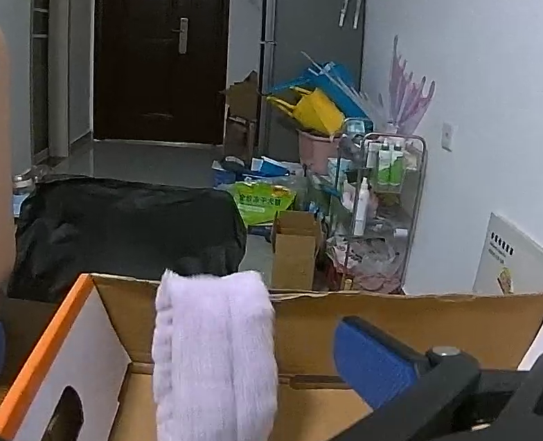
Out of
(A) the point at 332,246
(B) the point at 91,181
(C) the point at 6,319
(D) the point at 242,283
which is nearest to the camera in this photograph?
(D) the point at 242,283

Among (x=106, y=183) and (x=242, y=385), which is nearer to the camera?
(x=242, y=385)

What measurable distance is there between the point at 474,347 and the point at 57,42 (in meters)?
3.774

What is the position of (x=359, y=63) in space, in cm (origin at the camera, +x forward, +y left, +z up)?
(274.2, -50.7, 84.9)

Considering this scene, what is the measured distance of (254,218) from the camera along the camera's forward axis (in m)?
2.420

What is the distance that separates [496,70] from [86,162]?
3.263m

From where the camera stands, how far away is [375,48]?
2.500m

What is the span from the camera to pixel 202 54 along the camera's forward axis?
170.55 inches

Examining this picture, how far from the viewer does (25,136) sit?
2.955m

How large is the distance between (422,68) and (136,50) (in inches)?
121.71

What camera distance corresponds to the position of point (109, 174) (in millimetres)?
3580

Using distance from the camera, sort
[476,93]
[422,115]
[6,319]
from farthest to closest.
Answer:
[422,115] > [476,93] > [6,319]

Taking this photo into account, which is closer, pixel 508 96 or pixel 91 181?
pixel 91 181

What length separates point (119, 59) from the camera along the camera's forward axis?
427.2 centimetres

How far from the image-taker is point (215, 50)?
170.56 inches

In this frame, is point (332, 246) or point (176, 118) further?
point (176, 118)

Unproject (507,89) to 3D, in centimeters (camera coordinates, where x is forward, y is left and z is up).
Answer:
(127.1, -65.2, 33.6)

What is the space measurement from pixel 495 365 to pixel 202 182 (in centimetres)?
332.0

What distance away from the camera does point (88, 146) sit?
4.271 metres

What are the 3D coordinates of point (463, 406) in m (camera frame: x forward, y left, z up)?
(0.092, -0.039, -0.036)

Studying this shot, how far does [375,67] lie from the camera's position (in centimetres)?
247.9

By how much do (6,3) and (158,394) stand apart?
9.400 feet

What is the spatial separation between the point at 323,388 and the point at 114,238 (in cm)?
81.7
